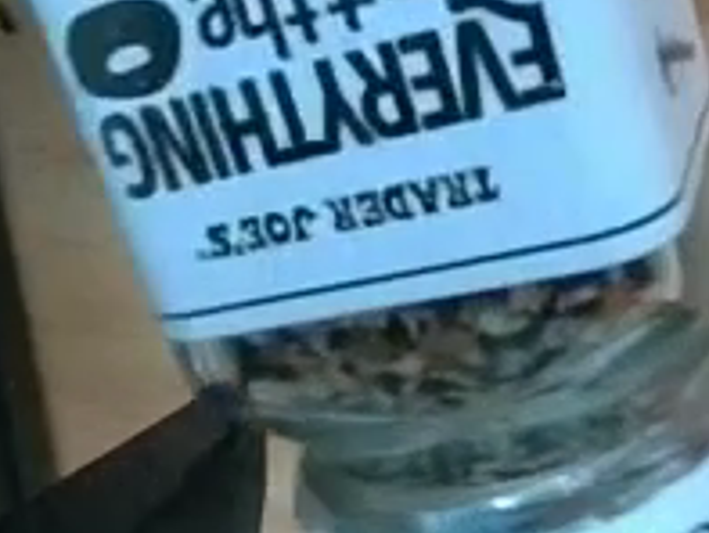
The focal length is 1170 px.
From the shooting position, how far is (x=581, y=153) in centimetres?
7.6

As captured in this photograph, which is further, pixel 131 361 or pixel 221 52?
pixel 131 361

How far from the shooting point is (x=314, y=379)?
0.295ft

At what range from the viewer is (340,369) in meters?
0.09

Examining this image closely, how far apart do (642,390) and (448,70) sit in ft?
0.09

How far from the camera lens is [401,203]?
8.0 cm

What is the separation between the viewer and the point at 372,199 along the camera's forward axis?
81 millimetres

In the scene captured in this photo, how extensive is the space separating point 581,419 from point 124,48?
42 millimetres

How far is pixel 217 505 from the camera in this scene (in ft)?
0.30

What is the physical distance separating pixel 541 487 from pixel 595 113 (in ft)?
0.10

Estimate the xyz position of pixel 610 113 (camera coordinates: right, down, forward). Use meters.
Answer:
(0.017, -0.010, 0.075)

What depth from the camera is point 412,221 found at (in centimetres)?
8.1

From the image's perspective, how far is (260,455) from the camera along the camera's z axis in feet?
0.35

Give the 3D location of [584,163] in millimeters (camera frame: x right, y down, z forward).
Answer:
(15, -7, 77)

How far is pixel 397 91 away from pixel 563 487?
0.03 m

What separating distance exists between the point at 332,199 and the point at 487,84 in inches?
0.55

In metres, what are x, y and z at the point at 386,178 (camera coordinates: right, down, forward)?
(0.002, -0.006, 0.080)

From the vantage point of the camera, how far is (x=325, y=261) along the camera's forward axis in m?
0.08
